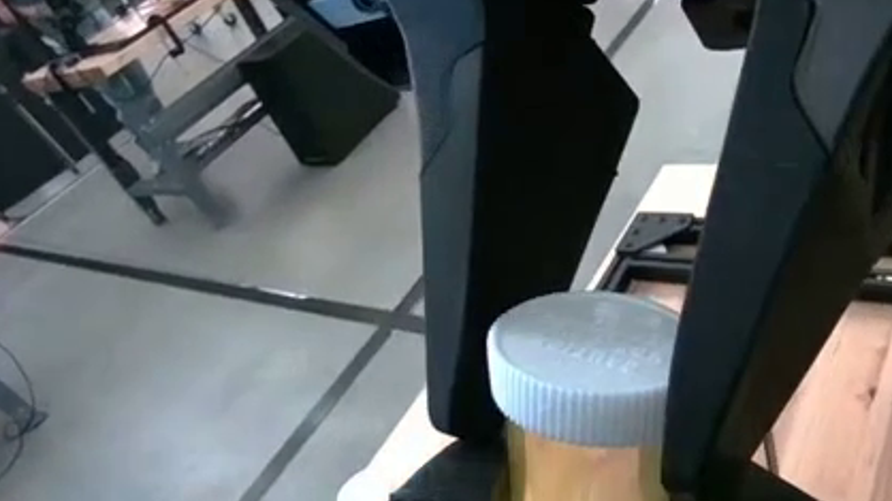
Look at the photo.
Q1. How wide do my fingers need to spread to hold the white cap? Roughly is fine. Reply in plain English.
A1. Somewhere near 2 cm.

